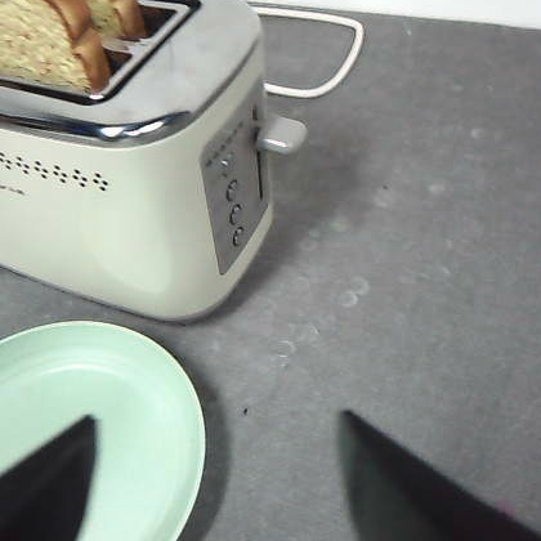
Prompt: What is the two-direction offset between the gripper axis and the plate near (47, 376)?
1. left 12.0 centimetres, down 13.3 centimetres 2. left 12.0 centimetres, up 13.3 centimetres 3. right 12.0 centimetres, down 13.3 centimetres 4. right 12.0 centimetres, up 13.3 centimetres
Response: 1

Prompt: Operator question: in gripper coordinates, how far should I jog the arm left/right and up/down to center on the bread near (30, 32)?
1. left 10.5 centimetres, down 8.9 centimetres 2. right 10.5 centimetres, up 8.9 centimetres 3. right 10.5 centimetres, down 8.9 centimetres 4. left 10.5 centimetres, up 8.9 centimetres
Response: 4

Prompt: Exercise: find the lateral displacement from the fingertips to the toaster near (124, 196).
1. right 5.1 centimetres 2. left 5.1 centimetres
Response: 2

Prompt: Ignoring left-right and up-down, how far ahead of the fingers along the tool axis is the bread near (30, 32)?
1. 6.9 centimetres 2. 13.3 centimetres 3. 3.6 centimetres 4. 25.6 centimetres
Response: 4

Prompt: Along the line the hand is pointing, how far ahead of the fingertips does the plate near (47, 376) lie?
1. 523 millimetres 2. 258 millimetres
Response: 2

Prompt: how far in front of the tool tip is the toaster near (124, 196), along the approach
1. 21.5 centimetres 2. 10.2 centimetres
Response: 1

